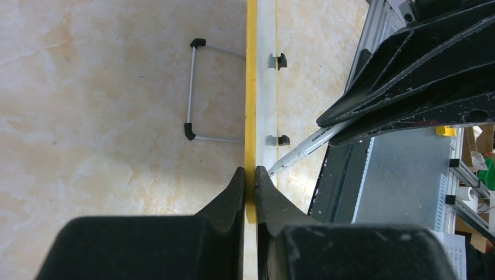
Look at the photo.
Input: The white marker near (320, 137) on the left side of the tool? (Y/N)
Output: N.
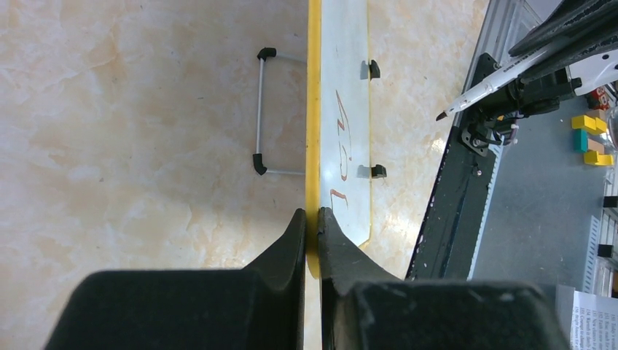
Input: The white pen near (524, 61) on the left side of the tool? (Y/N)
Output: N.
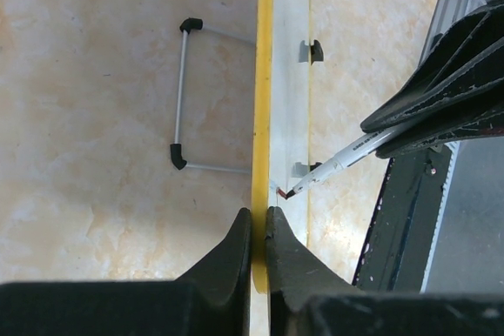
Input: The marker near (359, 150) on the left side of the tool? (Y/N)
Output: N.
